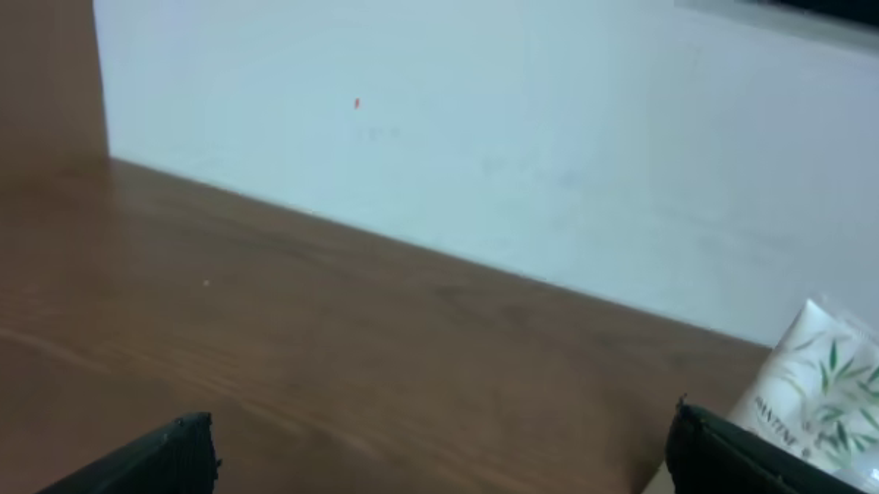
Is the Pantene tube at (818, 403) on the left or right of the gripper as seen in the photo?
right
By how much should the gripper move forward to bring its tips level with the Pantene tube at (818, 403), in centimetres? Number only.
11.8
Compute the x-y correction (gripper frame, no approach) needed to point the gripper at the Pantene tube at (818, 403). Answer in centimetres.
20.2 right, then 10.1 down
